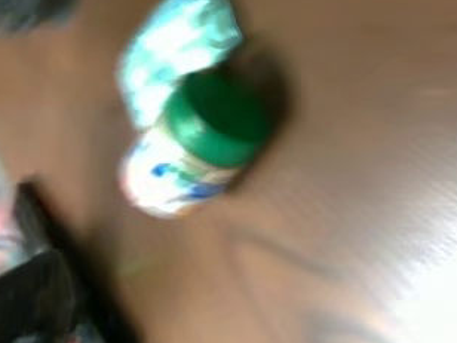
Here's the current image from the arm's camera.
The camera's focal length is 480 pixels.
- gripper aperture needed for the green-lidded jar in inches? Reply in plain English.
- The span of the green-lidded jar from edge to edge is 2.4 in.
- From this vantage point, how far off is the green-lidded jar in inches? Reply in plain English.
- Relative to the camera, the green-lidded jar sits at a depth of 11.5 in.
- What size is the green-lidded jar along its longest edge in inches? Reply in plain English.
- The true length of the green-lidded jar, not its pixel size, is 4.3 in.
